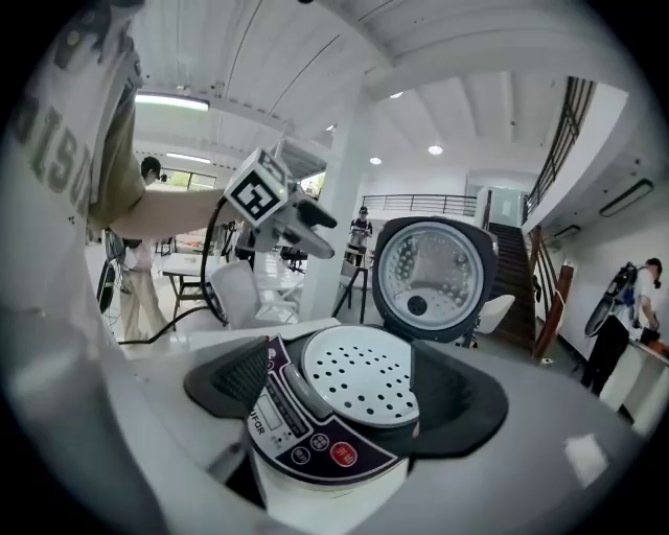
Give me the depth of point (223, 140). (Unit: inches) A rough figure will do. About 96 inches
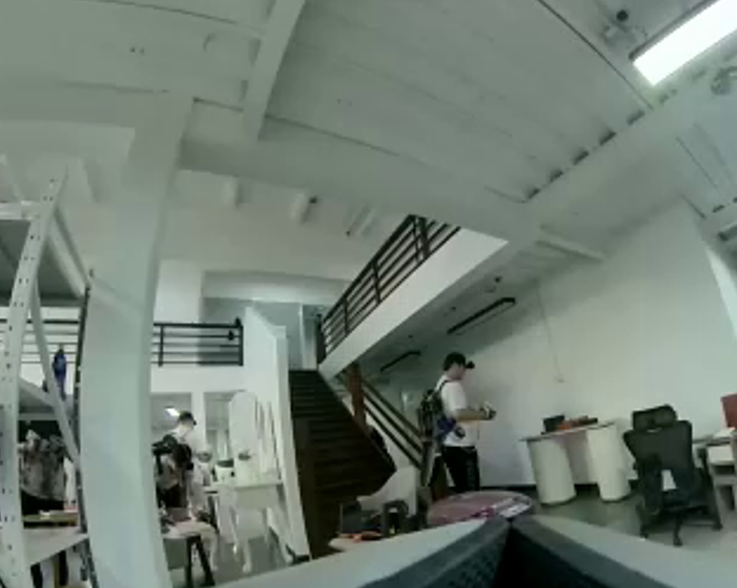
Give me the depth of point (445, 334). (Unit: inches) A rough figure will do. About 200 inches
